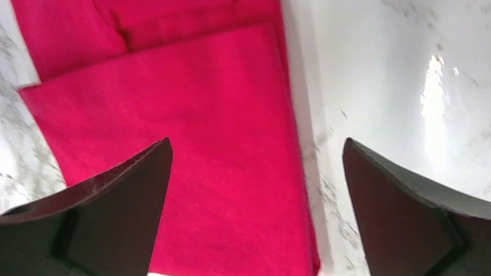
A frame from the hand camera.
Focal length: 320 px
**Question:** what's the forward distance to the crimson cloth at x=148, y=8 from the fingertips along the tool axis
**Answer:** About 10.3 cm, forward only.

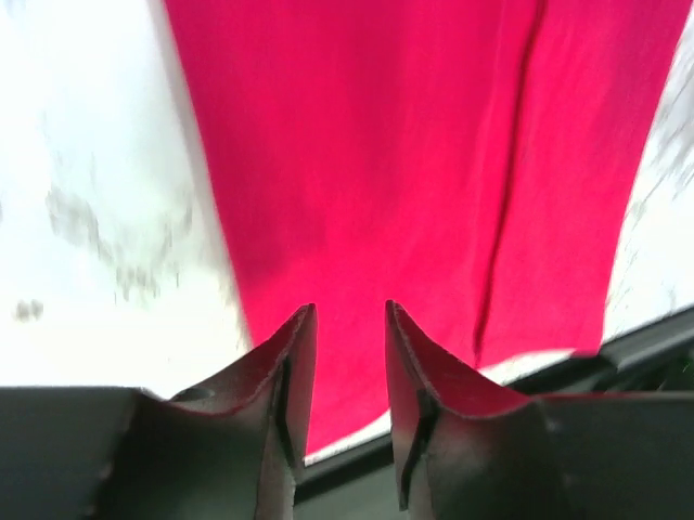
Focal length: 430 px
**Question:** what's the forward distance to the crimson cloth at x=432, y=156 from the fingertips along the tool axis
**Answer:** About 6.5 cm, forward only.

